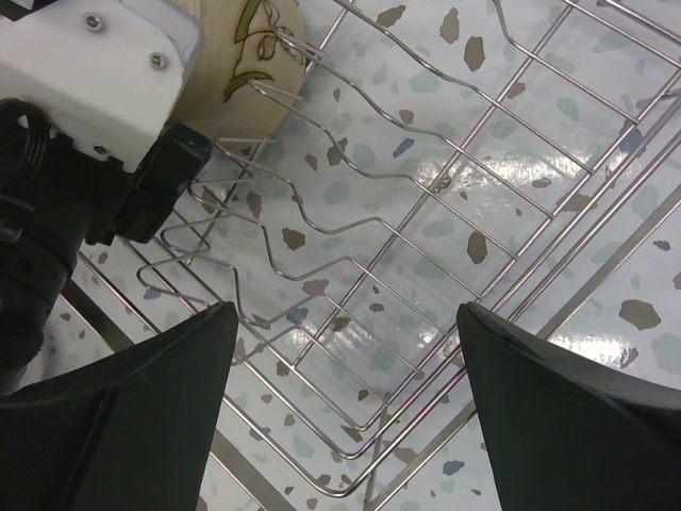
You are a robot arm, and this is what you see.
> Is the dish rack at (466,185) located at a straight-line distance greater than 40 cm from the gripper's fingertips?
a: Yes
b: No
b
> Left or right: which way does the beige bowl at (218,103) travel to reach the dish rack at (466,185) in this shot?
a: right
b: left
a
> In the image, is the dish rack at (466,185) down or up with respect to the beige bowl at (218,103)?
a: down
b: up
a
> If the gripper moves 22 cm straight forward, do its fingertips overshoot the position level with the beige bowl at (218,103)?
a: No
b: Yes
b
